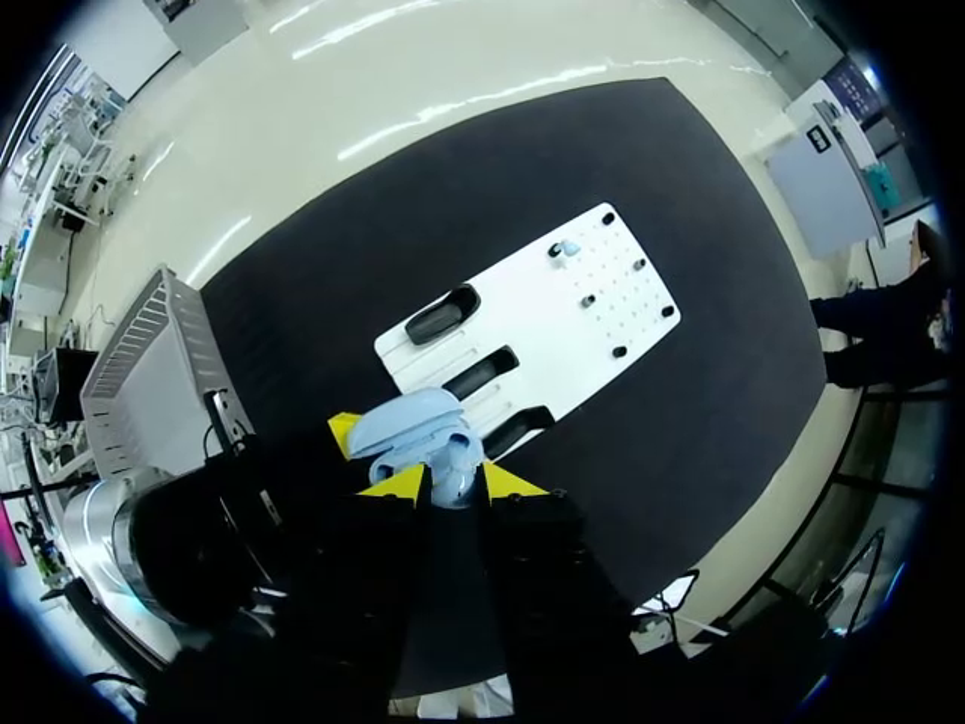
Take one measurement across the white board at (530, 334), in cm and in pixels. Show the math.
Real size ~ 15.9 cm
Endpoints: (490, 267), (574, 408)
Size in the image = sqrt((574 - 490)**2 + (408 - 267)**2) = 164 px
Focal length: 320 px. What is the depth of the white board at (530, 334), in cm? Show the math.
Depth = focal length * real size / size in the image = 320 * 15.9 / 164 = 31.0 cm
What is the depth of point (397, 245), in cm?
30.7
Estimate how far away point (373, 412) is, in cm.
11.6
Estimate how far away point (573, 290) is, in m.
0.300
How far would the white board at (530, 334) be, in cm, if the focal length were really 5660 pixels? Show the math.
Depth = focal length * real size / size in the image = 5660 * 15.9 / 164 = 548.7 cm
